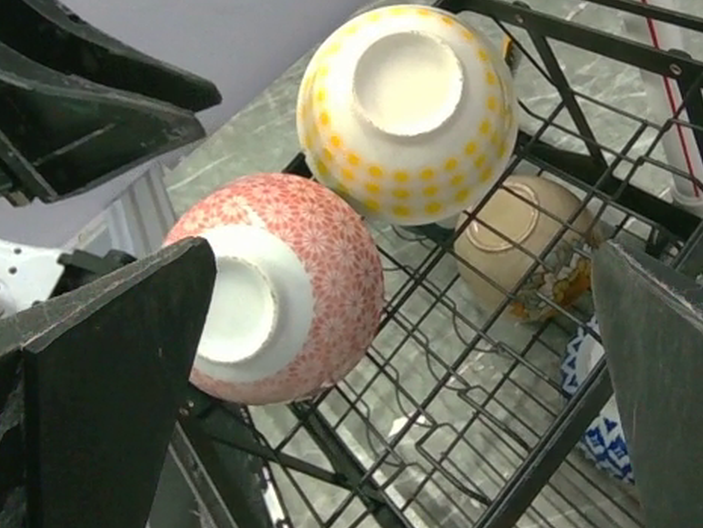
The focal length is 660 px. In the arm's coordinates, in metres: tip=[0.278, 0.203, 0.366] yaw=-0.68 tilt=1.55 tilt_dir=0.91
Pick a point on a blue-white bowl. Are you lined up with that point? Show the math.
Blue-white bowl: pixel (605, 445)
Where the gripper would land if lowered straight down: (673, 526)
Offset right in the image ≈ -0.021 m
Offset up in the image ≈ 0.036 m
Image right, in the arm's axes = (cos(yaw), sin(yaw)) = (cos(-0.68), sin(-0.68)) = (0.778, -0.629)
Image up, in the arm's axes = (-sin(yaw), cos(yaw)) = (0.629, 0.778)
Move = offset right * image right + offset up * image up = -0.021 * (0.778, -0.629) + 0.036 * (0.629, 0.778) = (0.006, 0.041) m
Target = tip + move = (0.278, 0.203) + (0.006, 0.041) = (0.284, 0.244) m
Distance to move = sqrt(0.006^2 + 0.041^2) = 0.041 m
Lined up (within 0.02 m)? 0.041 >= 0.02, so no
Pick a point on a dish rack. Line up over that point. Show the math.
Dish rack: pixel (431, 451)
Where the gripper would land if lowered straight down: (673, 526)
Offset right in the image ≈ -0.164 m
Offset up in the image ≈ 0.063 m
Image right, in the arm's axes = (cos(yaw), sin(yaw)) = (cos(-0.68), sin(-0.68)) = (0.778, -0.629)
Image up, in the arm's axes = (-sin(yaw), cos(yaw)) = (0.629, 0.778)
Move = offset right * image right + offset up * image up = -0.164 * (0.778, -0.629) + 0.063 * (0.629, 0.778) = (-0.088, 0.152) m
Target = tip + move = (0.278, 0.203) + (-0.088, 0.152) = (0.190, 0.355) m
Distance to move = sqrt((-0.088)^2 + 0.152^2) = 0.176 m
Lined up before the move (within 0.02 m)? 0.176 >= 0.02, so no
